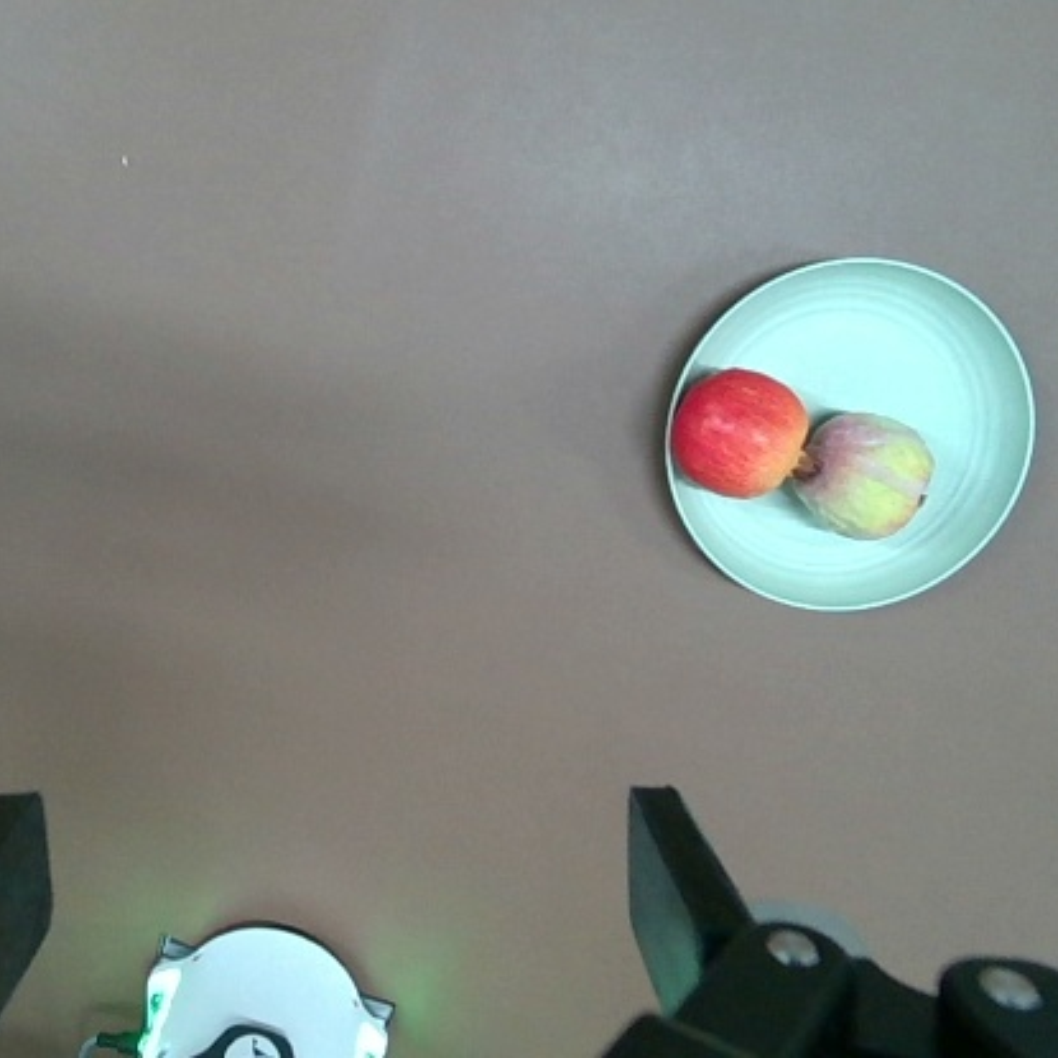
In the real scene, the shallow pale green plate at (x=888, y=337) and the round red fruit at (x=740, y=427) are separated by 13.4 cm, point to point.
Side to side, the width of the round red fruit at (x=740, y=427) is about 7.5 cm.
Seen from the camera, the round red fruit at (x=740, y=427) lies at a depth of 57.3 cm.
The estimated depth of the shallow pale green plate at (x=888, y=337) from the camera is 62.1 cm.
